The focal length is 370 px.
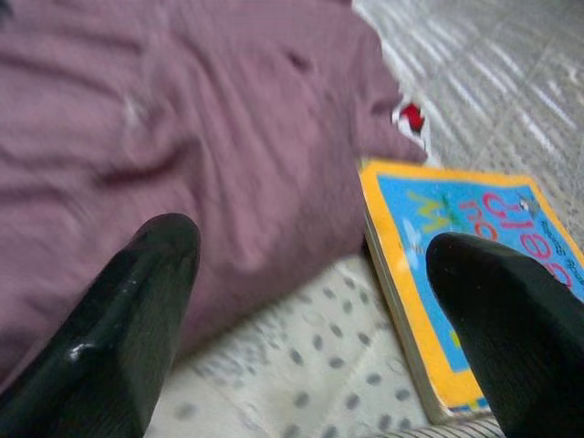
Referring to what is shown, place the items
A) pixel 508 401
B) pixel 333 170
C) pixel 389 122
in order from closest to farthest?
1. pixel 508 401
2. pixel 333 170
3. pixel 389 122

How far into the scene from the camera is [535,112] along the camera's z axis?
0.484 m

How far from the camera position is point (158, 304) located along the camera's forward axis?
0.071 metres

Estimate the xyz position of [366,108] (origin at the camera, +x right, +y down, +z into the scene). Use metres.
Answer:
(0.060, -0.092, 0.309)

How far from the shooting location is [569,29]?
83.2 centimetres

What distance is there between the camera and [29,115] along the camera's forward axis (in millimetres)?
216

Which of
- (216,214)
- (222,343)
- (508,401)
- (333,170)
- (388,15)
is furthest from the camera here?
(388,15)

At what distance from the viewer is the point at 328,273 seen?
0.749 feet

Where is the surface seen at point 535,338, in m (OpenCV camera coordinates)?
(0.041, 0.020, 0.062)

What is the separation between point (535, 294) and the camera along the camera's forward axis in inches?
2.52

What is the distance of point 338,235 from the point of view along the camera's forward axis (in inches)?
8.59

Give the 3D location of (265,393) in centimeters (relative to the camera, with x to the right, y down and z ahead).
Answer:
(-1.4, 8.3, 17.3)

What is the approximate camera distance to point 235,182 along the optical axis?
164 mm

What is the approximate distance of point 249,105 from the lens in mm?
200

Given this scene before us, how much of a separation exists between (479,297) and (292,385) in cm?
12.7

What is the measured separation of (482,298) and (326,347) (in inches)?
5.23

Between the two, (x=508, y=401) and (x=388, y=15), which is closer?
(x=508, y=401)

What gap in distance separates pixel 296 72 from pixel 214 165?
103mm

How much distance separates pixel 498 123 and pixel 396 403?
373 mm

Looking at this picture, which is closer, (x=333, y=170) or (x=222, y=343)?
(x=222, y=343)

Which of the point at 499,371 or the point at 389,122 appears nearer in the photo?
the point at 499,371

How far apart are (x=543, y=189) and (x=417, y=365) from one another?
27.3 centimetres

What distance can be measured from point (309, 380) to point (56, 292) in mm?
121
